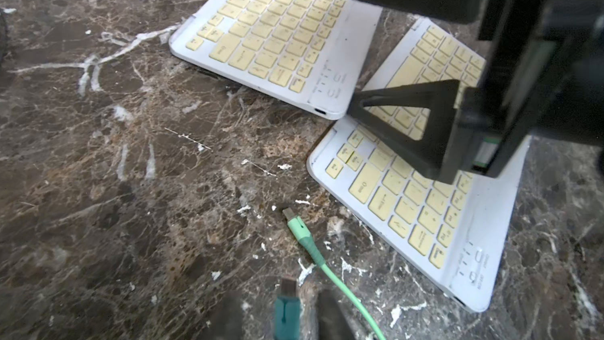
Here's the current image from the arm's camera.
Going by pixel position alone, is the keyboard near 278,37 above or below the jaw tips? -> Above
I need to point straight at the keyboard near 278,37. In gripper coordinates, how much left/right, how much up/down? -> Right: 2 mm / up: 65 mm
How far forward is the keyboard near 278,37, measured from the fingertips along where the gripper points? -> ~196 mm
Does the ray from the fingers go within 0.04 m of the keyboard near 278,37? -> No
